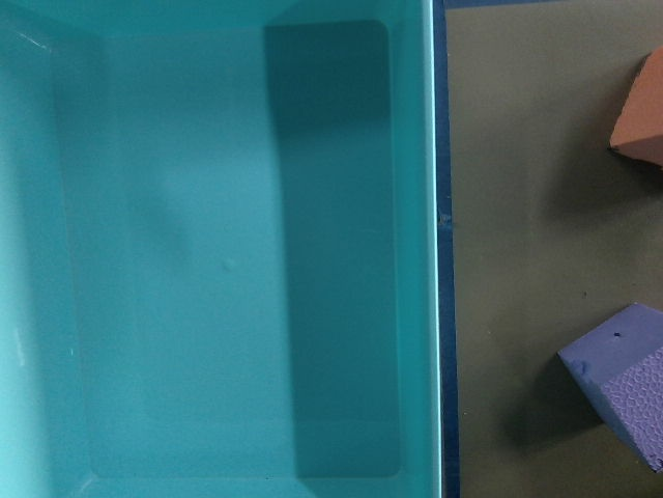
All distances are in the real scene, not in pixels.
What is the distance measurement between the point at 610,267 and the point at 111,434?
1.164 feet

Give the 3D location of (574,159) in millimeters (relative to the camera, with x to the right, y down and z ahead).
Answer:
(152, -58, 302)

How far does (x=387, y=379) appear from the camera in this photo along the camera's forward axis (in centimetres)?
32.3

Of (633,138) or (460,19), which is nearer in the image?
(633,138)

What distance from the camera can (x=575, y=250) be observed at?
1.010 ft

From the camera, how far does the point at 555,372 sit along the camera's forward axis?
0.317 metres

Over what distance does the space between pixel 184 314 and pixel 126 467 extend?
4.71 inches

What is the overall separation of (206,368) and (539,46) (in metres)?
0.298

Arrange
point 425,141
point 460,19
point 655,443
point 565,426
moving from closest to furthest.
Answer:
point 425,141
point 655,443
point 460,19
point 565,426

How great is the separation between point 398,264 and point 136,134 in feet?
0.626

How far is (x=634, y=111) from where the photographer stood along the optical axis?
28.1 cm

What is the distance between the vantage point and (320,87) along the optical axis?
0.305m

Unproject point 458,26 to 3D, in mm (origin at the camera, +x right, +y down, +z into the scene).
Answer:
(78, -139, 297)

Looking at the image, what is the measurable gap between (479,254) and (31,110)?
297mm

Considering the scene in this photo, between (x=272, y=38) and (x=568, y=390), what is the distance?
29.7cm

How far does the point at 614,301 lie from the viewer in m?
0.310

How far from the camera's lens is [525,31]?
295mm

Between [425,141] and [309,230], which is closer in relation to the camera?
[425,141]

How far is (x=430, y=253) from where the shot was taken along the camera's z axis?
0.210 metres

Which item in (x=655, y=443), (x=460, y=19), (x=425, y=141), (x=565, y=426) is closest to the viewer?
(x=425, y=141)

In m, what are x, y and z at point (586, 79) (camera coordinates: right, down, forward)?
(0.157, -0.106, 0.296)

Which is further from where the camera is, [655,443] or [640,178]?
[640,178]

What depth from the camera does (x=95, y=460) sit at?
0.341 m
